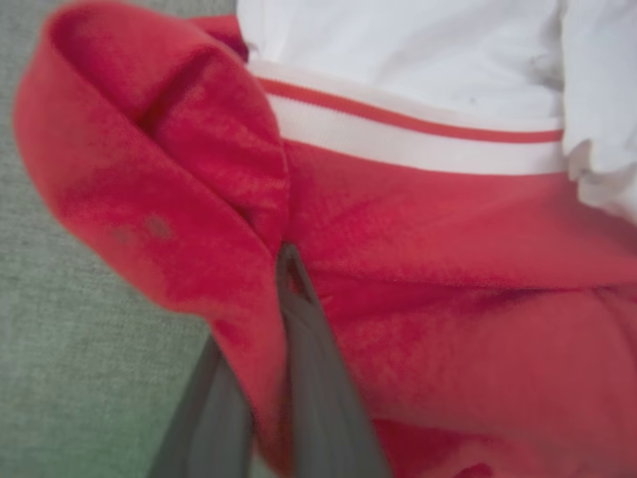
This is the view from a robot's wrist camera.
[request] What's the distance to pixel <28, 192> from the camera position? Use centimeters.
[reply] 8 cm
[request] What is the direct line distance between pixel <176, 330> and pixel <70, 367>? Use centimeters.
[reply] 3 cm
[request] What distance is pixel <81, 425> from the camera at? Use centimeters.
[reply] 8 cm
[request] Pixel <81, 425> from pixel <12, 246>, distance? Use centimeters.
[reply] 5 cm
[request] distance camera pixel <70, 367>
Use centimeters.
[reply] 8 cm
